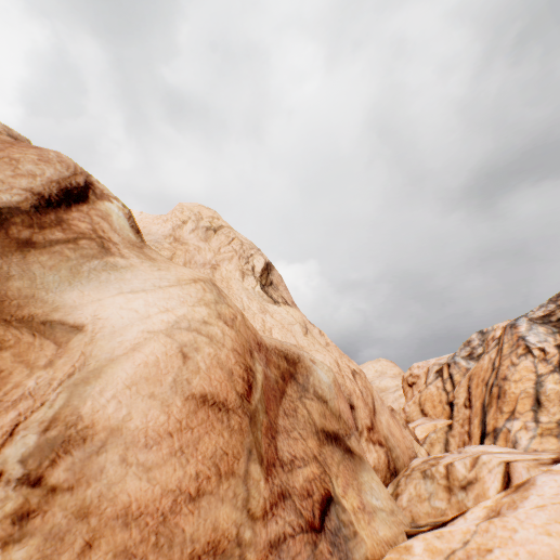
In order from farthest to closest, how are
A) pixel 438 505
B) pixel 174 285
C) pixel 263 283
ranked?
1. pixel 263 283
2. pixel 438 505
3. pixel 174 285

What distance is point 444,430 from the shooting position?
2580 centimetres

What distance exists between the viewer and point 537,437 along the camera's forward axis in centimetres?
1502

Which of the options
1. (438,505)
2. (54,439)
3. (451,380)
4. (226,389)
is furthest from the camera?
(451,380)

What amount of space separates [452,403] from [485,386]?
6493mm

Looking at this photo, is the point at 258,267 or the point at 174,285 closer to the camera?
the point at 174,285

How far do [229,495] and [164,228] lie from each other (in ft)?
46.3

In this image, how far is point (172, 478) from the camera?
4.60 meters

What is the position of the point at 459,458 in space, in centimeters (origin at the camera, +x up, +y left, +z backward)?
(-454, -456, -825)

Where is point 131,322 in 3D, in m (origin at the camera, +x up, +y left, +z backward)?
(-0.72, 2.43, -5.86)

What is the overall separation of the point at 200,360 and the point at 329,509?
3626 mm

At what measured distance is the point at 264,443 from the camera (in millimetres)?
5704

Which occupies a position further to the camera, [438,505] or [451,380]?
[451,380]

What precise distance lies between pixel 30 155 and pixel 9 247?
8.40 feet

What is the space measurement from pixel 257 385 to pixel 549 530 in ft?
16.0

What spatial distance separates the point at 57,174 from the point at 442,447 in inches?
1131

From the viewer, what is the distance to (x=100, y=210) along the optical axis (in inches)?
314

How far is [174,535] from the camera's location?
14.3 ft

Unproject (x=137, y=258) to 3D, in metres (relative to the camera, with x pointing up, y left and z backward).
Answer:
(0.42, 2.98, -7.53)

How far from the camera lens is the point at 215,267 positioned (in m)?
15.3

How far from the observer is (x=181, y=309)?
618 centimetres

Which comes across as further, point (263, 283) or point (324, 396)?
point (263, 283)

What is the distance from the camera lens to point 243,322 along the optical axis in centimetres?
718
